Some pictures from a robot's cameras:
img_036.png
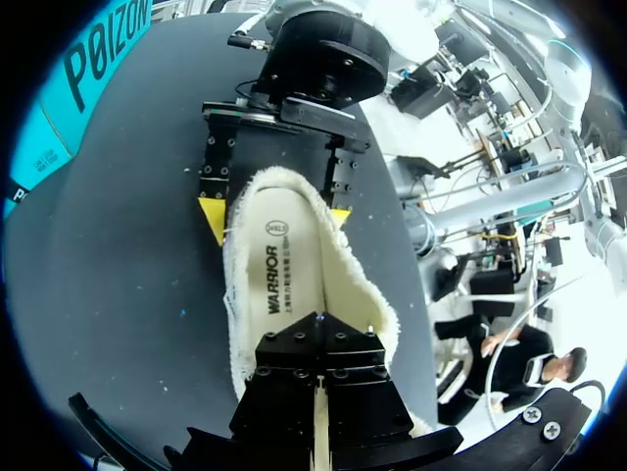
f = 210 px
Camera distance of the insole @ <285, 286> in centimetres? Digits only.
14.7

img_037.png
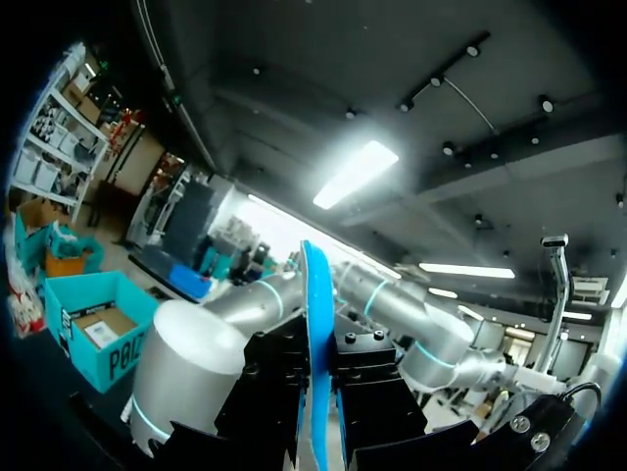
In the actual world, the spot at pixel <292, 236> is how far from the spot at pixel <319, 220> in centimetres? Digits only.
73.5

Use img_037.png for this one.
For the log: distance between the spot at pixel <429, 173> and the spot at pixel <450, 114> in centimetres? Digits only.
94.0

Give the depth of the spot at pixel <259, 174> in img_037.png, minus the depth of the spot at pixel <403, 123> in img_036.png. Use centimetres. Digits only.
276.2

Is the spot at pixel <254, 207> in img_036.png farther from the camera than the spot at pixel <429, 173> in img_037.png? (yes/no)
no

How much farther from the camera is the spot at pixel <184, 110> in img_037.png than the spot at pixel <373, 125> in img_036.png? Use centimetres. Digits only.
88.2

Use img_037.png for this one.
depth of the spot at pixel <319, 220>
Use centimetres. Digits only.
462.0

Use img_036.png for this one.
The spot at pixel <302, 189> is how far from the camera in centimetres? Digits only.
15.6

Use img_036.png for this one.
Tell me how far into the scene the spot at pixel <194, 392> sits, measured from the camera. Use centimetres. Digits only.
11.9

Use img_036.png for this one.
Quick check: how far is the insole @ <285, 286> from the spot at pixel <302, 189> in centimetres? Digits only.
7.3

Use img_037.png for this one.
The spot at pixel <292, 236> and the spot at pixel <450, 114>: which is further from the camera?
spot at pixel <292, 236>

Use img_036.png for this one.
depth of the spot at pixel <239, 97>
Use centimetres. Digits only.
18.7

